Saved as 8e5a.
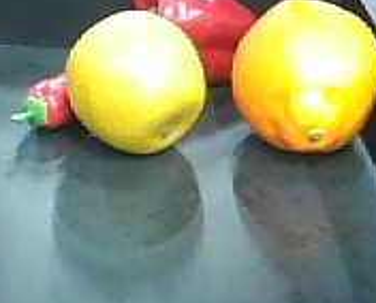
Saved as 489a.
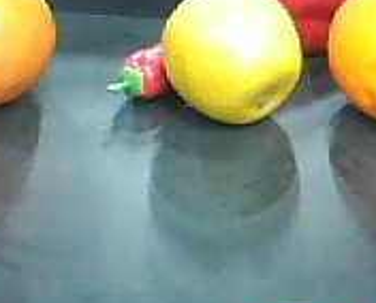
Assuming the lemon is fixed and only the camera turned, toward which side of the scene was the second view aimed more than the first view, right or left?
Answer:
left
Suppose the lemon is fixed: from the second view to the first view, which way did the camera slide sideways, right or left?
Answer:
right
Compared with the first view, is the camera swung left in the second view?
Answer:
yes
